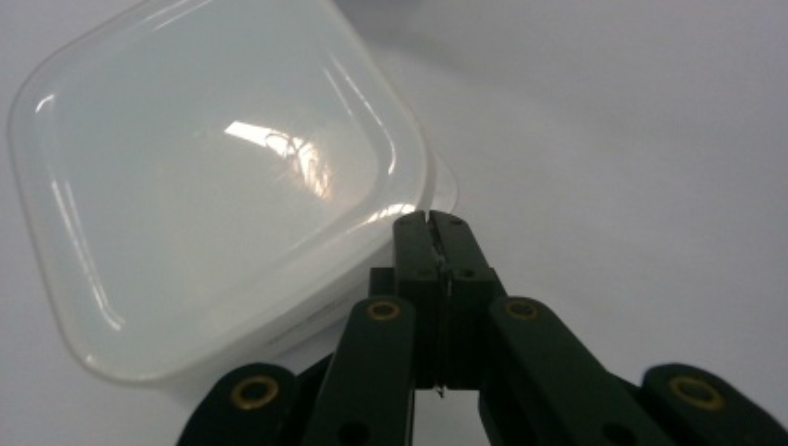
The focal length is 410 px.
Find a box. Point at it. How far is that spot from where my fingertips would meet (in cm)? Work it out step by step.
Where the fingertips would meet: at (425, 246), depth ≈ 11.2 cm
Box: at (214, 175), depth ≈ 18.3 cm
Forward = object depth − fingertip depth = 18.3 − 11.2 = 7.1 cm
Right of the fingertips ≈ -9.0 cm
Down from the fingertips ≈ -2.8 cm
Distance = √(forward² + right² + down²) = √(7.1² + (-9.0)² + (-2.8)²) = 11.8 cm
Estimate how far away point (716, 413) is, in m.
0.05
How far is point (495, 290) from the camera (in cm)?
7.9
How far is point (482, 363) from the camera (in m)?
0.08
